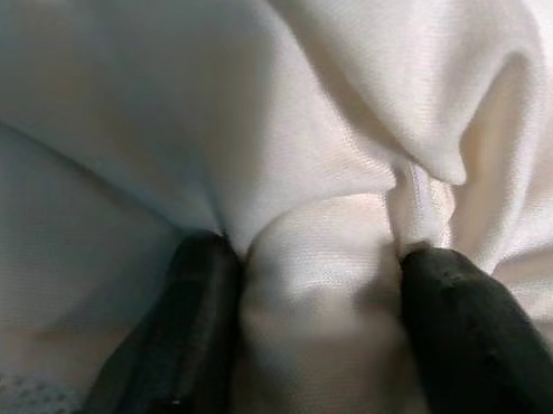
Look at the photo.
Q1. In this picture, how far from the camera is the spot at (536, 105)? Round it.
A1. Approx. 3 inches.

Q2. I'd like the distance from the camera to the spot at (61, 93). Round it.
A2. Approx. 3 inches.

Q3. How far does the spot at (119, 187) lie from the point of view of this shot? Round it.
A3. Approx. 3 inches.

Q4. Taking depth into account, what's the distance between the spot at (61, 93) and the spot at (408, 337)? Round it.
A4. Approx. 3 inches.

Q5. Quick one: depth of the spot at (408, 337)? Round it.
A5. Approx. 3 inches.

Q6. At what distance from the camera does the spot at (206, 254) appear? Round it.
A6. Approx. 3 inches.

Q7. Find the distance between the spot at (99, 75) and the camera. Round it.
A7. Approx. 3 inches.

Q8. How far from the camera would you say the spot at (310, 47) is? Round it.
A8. Approx. 3 inches.

